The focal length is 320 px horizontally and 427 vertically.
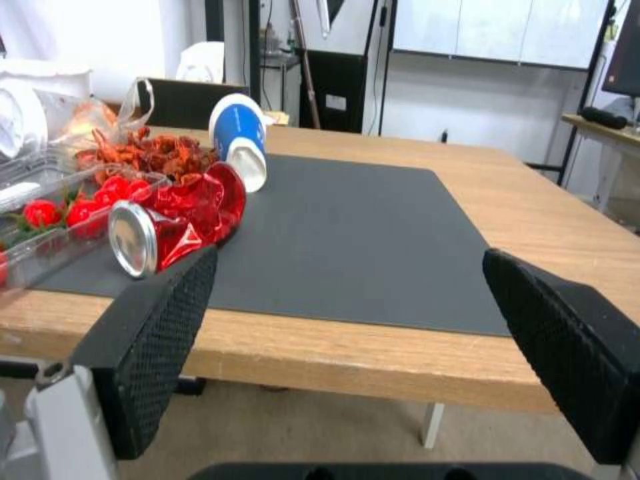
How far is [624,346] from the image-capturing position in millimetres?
70

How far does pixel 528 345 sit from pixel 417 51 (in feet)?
8.281

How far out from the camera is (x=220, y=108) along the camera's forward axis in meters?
0.476

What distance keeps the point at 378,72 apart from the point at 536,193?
7.750 ft

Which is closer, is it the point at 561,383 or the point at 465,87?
the point at 561,383

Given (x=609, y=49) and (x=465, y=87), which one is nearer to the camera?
(x=609, y=49)

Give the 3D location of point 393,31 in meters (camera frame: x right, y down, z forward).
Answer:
(0.535, -1.119, 2.254)

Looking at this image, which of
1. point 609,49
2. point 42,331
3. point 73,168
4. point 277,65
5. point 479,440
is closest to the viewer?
point 42,331

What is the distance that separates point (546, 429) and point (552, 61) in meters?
2.114

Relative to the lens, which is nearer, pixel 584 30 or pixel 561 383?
pixel 561 383

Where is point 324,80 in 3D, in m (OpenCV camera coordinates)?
(0.055, -1.000, 2.630)

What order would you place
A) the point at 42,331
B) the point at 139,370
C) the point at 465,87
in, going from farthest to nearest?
1. the point at 465,87
2. the point at 42,331
3. the point at 139,370

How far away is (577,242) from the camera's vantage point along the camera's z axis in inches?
14.74

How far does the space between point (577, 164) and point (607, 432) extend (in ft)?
10.175

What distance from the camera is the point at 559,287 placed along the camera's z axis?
8.8cm

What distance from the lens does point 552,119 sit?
2.792 metres

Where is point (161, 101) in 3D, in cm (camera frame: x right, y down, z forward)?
(-33.5, -23.0, 69.1)

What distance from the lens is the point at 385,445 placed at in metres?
1.023

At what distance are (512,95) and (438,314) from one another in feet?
10.208

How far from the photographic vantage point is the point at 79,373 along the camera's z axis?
61 mm

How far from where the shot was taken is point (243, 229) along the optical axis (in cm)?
35.4

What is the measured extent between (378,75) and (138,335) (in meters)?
2.846

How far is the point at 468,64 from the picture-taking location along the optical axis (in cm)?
266.8
